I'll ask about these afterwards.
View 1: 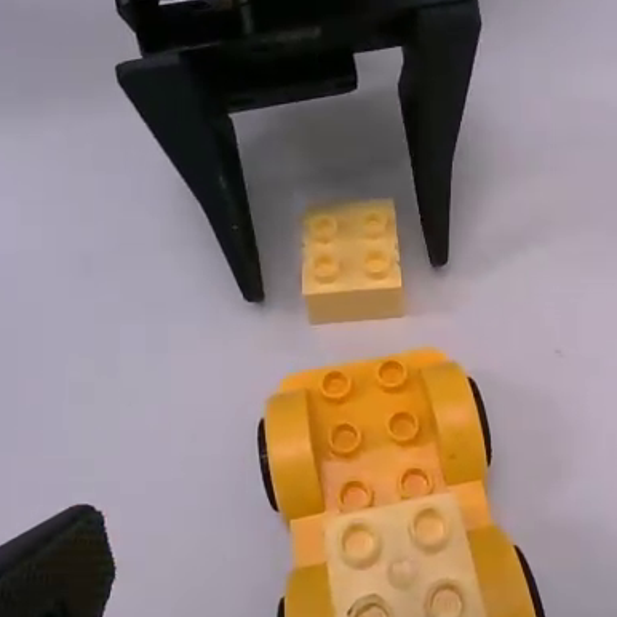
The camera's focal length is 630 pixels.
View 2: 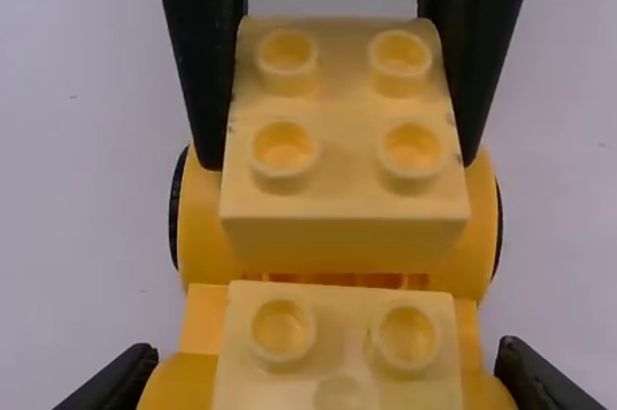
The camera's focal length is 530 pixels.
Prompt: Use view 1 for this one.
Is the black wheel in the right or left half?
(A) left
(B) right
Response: (B) right

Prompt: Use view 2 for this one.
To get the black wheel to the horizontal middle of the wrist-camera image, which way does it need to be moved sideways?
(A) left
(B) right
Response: (B) right

